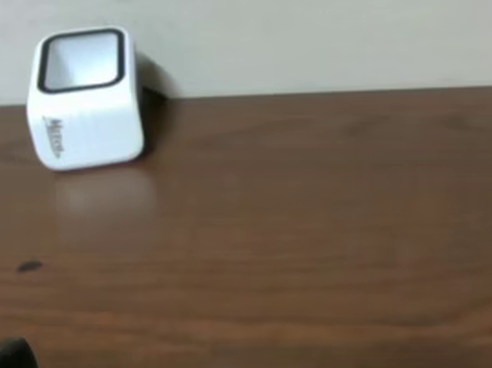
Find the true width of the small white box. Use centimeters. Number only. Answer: 8.7
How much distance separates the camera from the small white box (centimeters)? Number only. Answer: 47.6
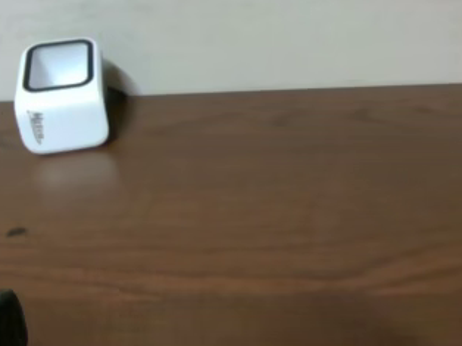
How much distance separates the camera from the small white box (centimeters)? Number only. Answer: 47.1
